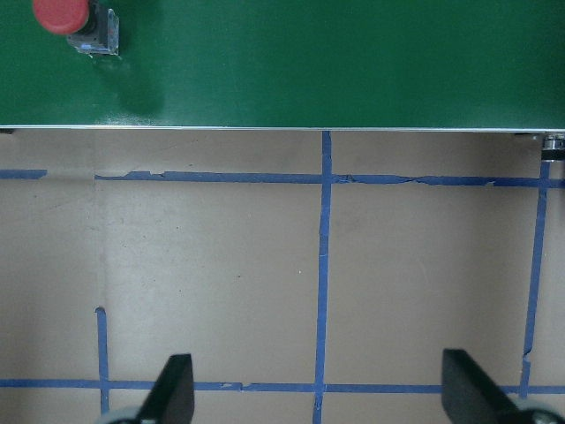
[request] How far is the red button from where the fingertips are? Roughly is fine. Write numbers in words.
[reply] two hundred eighty-two millimetres
